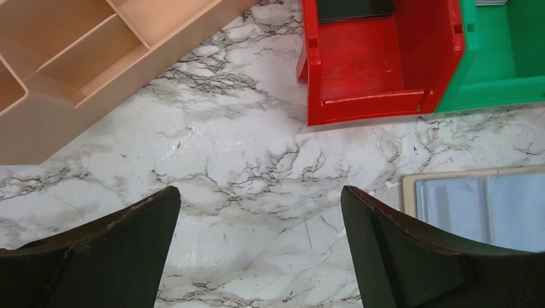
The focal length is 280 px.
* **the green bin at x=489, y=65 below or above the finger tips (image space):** above
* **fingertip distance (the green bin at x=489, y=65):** 29.4 cm
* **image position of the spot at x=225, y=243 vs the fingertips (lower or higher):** lower
